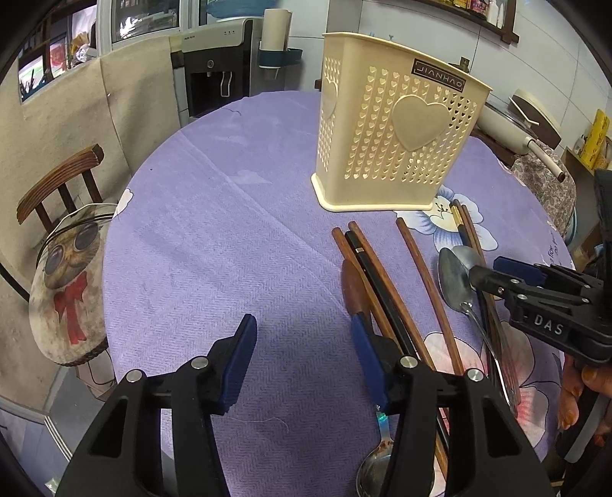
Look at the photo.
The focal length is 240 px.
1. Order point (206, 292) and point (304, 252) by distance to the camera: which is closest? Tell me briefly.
It's point (206, 292).
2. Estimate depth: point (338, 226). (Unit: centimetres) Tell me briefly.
It's roughly 20.1 centimetres from the lens.
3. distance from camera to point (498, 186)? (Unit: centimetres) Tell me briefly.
I'd say 30.1 centimetres.
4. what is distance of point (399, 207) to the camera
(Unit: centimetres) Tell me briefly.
About 22.2 centimetres from the camera.
